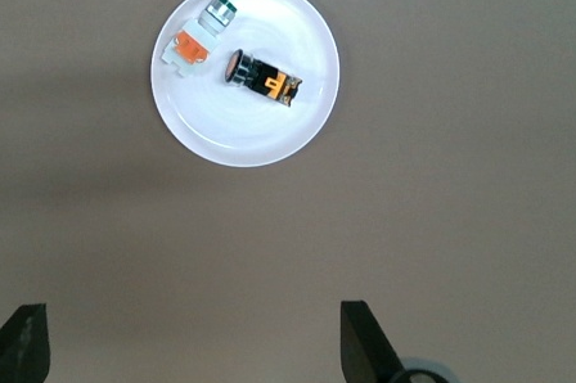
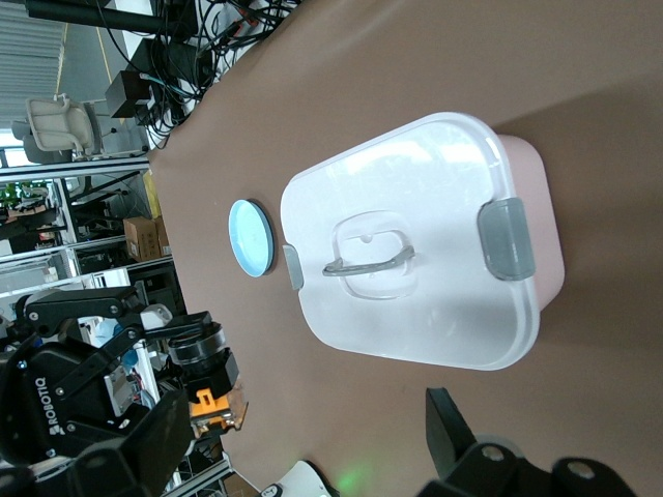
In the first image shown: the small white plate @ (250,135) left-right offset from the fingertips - right 0.038m
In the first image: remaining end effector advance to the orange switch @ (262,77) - 0.316m
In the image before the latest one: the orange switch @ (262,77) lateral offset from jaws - right 0.048m
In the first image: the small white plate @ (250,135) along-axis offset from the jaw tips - 0.355m
